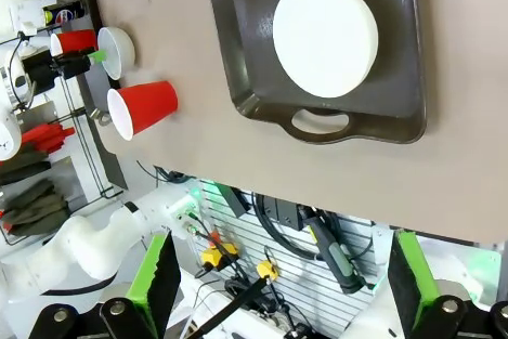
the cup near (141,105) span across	8 cm
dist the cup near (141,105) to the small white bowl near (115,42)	16 cm
